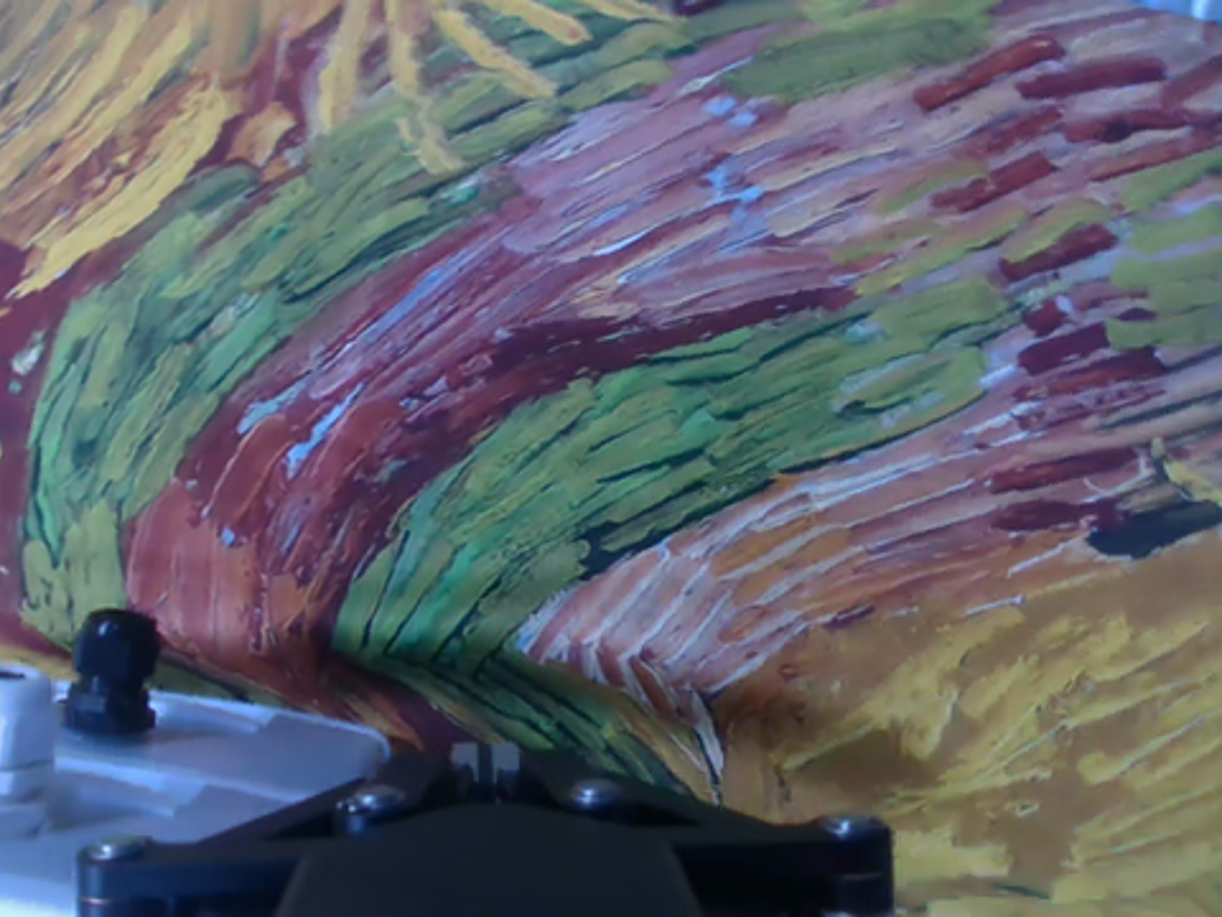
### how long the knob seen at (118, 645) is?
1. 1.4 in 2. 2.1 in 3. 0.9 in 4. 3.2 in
1. 1.4 in

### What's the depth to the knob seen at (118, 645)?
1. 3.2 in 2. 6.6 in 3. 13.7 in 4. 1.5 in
3. 13.7 in

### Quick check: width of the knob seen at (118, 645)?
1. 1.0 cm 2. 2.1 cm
2. 2.1 cm

